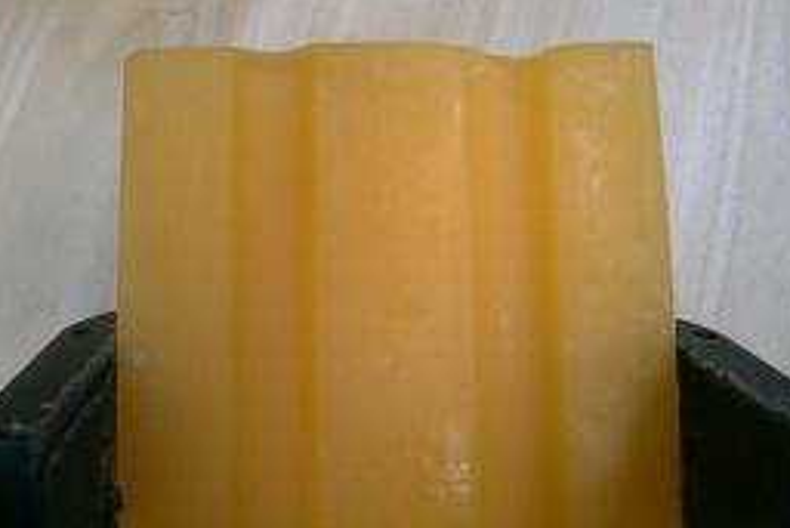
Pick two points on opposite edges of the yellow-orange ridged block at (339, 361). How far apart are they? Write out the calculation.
Real size ≈ 6.6 cm
Edges: (118, 361), (674, 361)
Size in the image = 674 − 118 = 556 px
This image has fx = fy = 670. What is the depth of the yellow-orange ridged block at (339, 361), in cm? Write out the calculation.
Distance from the camera = focal length × real size / size in the image = 670 × 6.6 / 556 = 8.0 cm
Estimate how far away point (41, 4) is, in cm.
18.0
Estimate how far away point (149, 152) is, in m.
0.08
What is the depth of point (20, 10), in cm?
18.0
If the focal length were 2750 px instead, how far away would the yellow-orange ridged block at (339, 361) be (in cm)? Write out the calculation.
Distance from the camera = focal length × real size / size in the image = 2750 × 6.6 / 556 = 32.6 cm
